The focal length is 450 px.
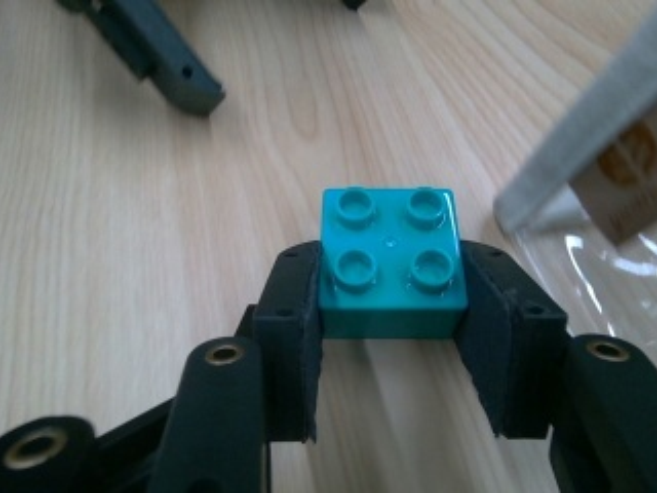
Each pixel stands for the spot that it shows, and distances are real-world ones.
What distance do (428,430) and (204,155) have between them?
10.2 centimetres

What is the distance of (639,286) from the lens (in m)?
0.110

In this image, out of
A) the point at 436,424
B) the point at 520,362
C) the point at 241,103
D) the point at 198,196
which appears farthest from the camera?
the point at 241,103

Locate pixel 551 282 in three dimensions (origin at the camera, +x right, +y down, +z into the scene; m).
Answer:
(0.057, 0.009, 0.111)

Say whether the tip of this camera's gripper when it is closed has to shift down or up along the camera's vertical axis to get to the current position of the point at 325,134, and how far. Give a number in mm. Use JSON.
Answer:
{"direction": "up", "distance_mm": 43}

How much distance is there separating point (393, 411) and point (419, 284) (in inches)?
1.38

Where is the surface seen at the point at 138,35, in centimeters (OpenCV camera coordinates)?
(-5.1, -5.7, 12.4)

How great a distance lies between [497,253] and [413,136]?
6.8cm

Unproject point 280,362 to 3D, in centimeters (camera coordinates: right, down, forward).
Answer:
(-0.7, 1.7, 6.7)

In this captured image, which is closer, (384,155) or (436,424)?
(436,424)

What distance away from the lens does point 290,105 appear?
0.499 ft

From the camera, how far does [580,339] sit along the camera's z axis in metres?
0.065

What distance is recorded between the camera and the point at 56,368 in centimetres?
10.8

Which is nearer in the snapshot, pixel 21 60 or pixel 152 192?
pixel 152 192

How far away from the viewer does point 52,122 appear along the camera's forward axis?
0.494 feet

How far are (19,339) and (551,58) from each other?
188mm

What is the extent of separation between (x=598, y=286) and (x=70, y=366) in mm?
130

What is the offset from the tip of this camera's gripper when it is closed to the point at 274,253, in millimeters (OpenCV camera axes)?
(-29, -5, 10)

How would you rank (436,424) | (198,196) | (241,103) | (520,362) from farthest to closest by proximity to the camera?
(241,103), (198,196), (436,424), (520,362)

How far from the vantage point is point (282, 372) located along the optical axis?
67 millimetres

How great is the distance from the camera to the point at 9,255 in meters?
0.124

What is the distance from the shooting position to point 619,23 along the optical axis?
0.170 meters

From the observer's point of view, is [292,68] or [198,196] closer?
[198,196]

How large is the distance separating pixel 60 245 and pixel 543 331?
122 millimetres

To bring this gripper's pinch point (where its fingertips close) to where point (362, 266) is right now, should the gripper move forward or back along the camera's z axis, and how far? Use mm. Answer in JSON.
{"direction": "back", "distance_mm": 28}

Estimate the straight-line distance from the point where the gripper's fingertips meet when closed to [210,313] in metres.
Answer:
0.045

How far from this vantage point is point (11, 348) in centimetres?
11.1
